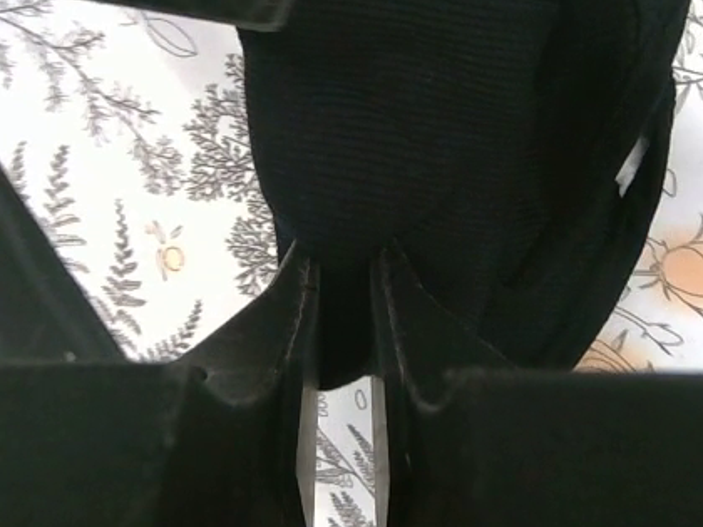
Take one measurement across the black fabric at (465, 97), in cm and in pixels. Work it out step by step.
Actual size: about 8.8 cm
Opposite edges: (248, 116), (670, 80)
Apparent size = sqrt((670 - 248)^2 + (116 - 80)^2) = 424 px
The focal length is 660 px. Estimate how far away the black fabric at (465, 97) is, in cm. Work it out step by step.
Distance from the camera = focal length * actual size / apparent size = 660 * 8.8 / 424 = 13.7 cm
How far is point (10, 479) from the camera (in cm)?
3.1
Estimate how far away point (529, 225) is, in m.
0.14
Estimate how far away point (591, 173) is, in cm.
13.7
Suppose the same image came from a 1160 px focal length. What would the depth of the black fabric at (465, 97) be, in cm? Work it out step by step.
Distance from the camera = focal length * actual size / apparent size = 1160 * 8.8 / 424 = 24.1 cm
